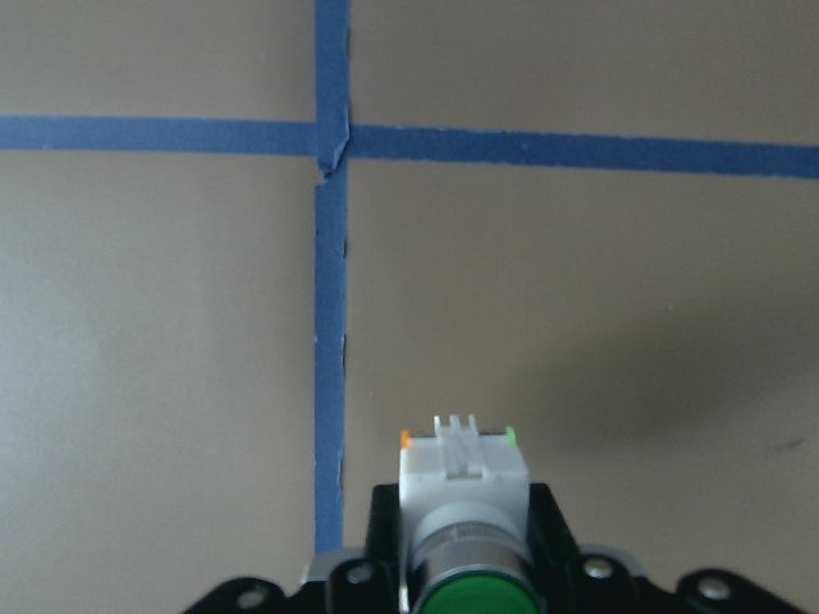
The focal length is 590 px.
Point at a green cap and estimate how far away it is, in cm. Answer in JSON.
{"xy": [476, 591], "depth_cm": 10.8}
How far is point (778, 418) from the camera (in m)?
0.196
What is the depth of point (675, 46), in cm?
17.2
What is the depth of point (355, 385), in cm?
19.6
